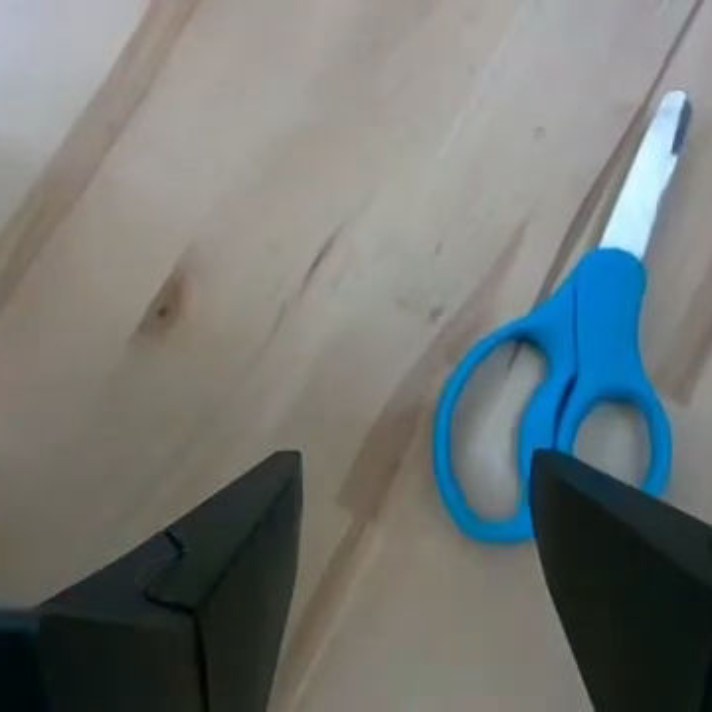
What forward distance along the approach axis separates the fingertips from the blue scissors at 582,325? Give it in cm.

5.9 cm

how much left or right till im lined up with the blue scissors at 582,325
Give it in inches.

Right: 1.8 in

